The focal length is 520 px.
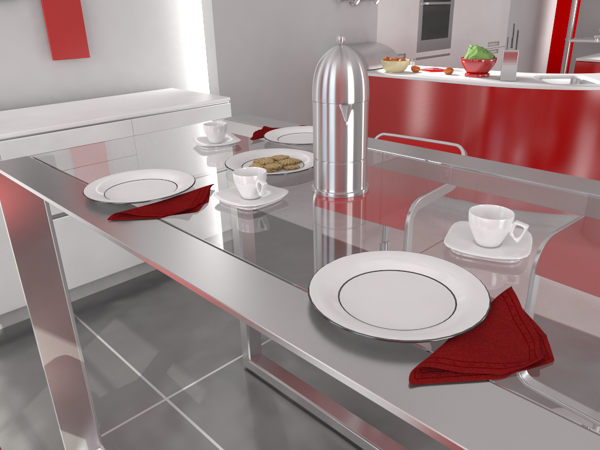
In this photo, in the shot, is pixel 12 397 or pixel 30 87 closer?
pixel 12 397

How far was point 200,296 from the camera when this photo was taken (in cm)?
262

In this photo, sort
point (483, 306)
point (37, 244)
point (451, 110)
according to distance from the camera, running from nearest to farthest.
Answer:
point (483, 306) < point (37, 244) < point (451, 110)

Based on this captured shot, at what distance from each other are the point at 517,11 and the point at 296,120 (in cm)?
361

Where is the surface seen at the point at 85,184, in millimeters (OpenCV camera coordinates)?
(-449, -84, 1090)

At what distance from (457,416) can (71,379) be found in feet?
4.55

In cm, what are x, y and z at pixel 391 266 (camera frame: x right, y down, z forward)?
(12, 6, 71)

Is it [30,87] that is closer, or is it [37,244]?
[37,244]

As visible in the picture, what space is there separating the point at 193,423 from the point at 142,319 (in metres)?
0.77

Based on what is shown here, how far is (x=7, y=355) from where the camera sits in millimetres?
2206

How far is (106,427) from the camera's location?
181cm

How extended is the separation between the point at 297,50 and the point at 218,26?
0.71 metres

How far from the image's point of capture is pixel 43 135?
2.25m

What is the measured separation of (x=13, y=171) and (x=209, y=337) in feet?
4.21

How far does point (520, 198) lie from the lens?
95 centimetres

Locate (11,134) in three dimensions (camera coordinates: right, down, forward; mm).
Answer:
(-1202, -377, 2164)

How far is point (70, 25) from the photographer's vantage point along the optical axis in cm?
279

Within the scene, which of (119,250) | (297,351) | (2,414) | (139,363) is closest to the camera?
(297,351)

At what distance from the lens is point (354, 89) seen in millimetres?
909

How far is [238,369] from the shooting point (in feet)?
6.83

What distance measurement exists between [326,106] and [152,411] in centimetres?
142

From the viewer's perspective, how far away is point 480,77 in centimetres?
340

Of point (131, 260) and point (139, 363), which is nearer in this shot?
point (139, 363)
